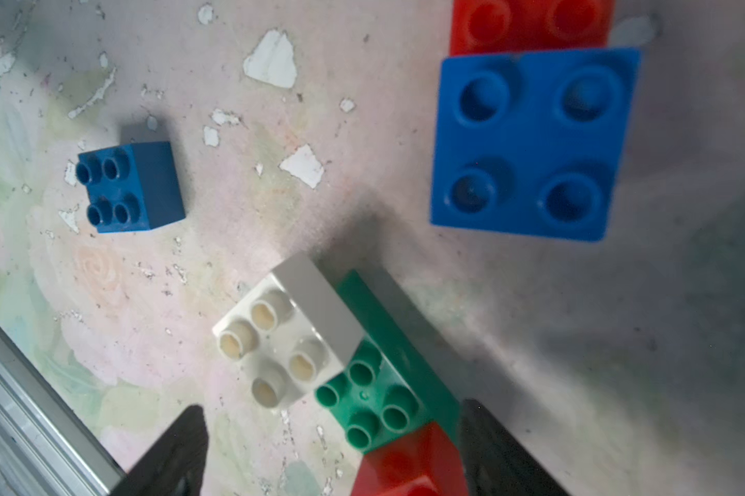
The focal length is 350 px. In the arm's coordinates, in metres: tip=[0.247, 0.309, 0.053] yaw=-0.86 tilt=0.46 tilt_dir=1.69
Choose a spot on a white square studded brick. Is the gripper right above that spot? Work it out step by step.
White square studded brick: at (289, 333)
Going straight down, the gripper lands at: (348, 372)
Gap right in the picture ~ -0.015 m
Gap up in the picture ~ 0.017 m
Picture right, in the arm's axes = (cos(yaw), sin(yaw)) = (cos(-0.86), sin(-0.86)) = (0.652, -0.758)
Picture up, in the arm's axes = (-sin(yaw), cos(yaw)) = (0.758, 0.652)
Move = gap right * picture right + gap up * picture up = -0.015 * (0.652, -0.758) + 0.017 * (0.758, 0.652) = (0.003, 0.022) m
Target = tip + move = (0.247, 0.309) + (0.003, 0.022) = (0.250, 0.331) m
Length of the move = sqrt(0.003**2 + 0.022**2) = 0.022 m
Lined up (within 0.02 m)? 0.022 >= 0.02, so no
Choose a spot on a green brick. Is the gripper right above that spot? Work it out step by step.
Green brick: at (389, 393)
Going straight down, the gripper lands at: (348, 372)
Gap right in the picture ~ 0.013 m
Gap up in the picture ~ -0.007 m
Picture right, in the arm's axes = (cos(yaw), sin(yaw)) = (cos(-0.86), sin(-0.86)) = (0.652, -0.758)
Picture up, in the arm's axes = (-sin(yaw), cos(yaw)) = (0.758, 0.652)
Move = gap right * picture right + gap up * picture up = 0.013 * (0.652, -0.758) + (-0.007) * (0.758, 0.652) = (0.003, -0.014) m
Target = tip + move = (0.247, 0.309) + (0.003, -0.014) = (0.250, 0.295) m
Length of the move = sqrt(0.003**2 + (-0.014)**2) = 0.014 m
Lined up (within 0.02 m)? 0.014 < 0.02, so yes
